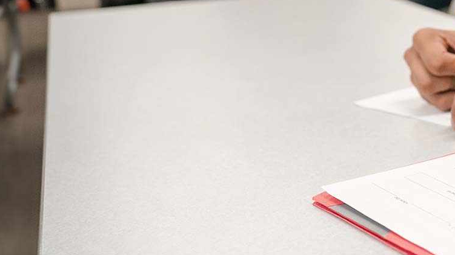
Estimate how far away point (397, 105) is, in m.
0.820
